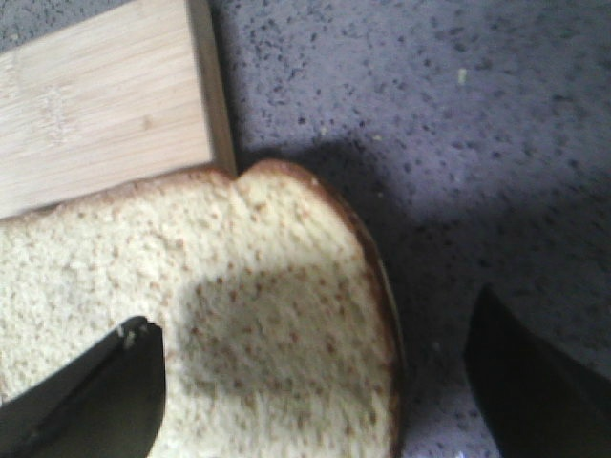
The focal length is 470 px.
How far away is the wooden cutting board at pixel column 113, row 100 from the hand's fingertips? Say it as you would aloud.
twelve centimetres
If the jaws kept going straight ahead, would they pass within 4 centimetres of the bread?
yep
How far does the hand need to go straight ahead to be even with the bread? Say it as you would aloud.
two centimetres
